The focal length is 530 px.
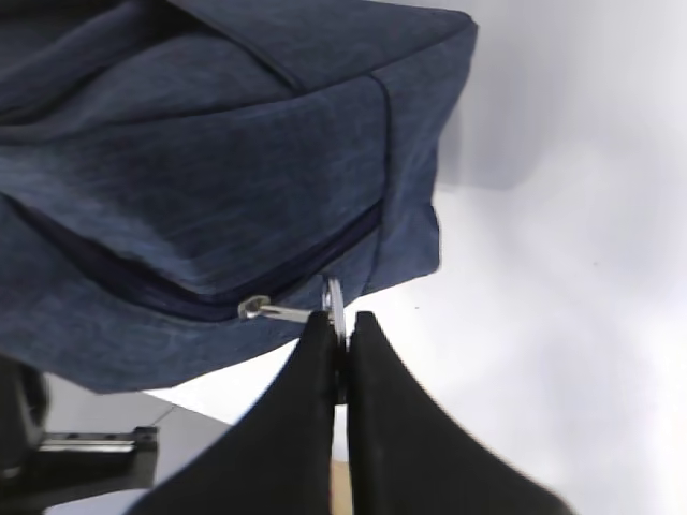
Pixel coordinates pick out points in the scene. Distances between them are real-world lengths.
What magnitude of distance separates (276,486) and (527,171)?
253mm

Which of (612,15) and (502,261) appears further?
(502,261)

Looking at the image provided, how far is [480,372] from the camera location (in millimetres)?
355

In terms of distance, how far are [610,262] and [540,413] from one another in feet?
0.401

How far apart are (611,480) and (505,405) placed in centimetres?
7.6

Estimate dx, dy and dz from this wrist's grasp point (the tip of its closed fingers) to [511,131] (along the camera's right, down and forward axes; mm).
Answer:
(88, -82, 156)

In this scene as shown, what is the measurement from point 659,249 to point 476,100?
11.7 centimetres

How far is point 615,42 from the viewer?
0.235 m

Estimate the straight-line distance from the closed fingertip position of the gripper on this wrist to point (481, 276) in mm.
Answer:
219

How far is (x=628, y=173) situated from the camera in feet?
0.834

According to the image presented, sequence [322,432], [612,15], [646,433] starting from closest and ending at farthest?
1. [322,432]
2. [612,15]
3. [646,433]

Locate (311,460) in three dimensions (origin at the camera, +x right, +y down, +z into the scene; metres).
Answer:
(-0.004, 0.028, 0.066)

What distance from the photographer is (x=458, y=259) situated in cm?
32.6

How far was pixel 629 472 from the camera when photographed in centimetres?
32.4

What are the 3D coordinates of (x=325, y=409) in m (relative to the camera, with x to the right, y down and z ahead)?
(-0.003, 0.026, 0.081)

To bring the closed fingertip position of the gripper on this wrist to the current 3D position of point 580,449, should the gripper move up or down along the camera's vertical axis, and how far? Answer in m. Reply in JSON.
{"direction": "down", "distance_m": 0.109}

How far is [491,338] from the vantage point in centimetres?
33.8

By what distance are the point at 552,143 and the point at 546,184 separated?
22 millimetres

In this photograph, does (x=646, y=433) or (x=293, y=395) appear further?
(x=646, y=433)

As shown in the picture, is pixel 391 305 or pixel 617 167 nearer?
pixel 617 167

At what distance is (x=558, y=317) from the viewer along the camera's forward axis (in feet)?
1.004

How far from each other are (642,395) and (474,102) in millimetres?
189

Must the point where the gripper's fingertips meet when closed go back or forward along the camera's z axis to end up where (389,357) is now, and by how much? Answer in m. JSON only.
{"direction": "back", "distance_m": 0.026}

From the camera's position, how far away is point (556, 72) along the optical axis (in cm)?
25.5

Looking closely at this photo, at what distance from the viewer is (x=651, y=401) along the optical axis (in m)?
0.297

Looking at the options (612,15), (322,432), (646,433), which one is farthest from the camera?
(646,433)

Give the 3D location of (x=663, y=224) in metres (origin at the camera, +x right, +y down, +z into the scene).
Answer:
(0.152, -0.006, 0.254)
